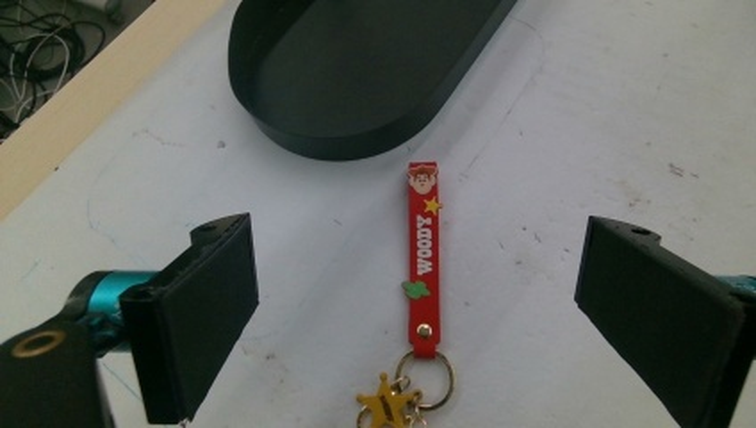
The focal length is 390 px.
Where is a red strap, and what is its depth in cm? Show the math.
Position in the image: (421, 288)
Edge pixels: (421, 357), (423, 163)
Size in pixels = √((423 - 421)² + (357 - 163)²) = 194 px
True size ≈ 10.6 cm
Depth = focal length × true size / size in pixels = 390 × 10.6 / 194 = 21.3 cm
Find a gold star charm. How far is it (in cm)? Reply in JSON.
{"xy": [387, 403], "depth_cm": 18.9}
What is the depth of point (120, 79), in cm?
31.7
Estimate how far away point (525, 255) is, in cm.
21.4
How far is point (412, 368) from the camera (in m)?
0.199
